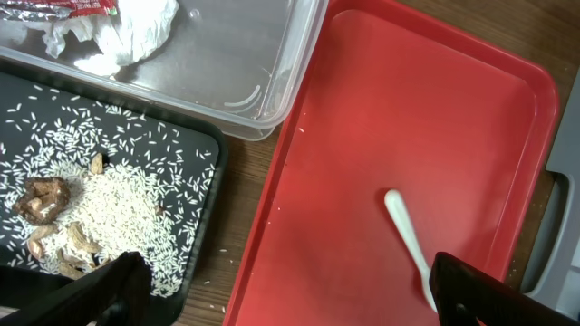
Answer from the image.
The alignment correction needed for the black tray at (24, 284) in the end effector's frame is 9.2 inches left and 5.3 inches down.
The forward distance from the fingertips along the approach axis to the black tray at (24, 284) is 4.4 inches.
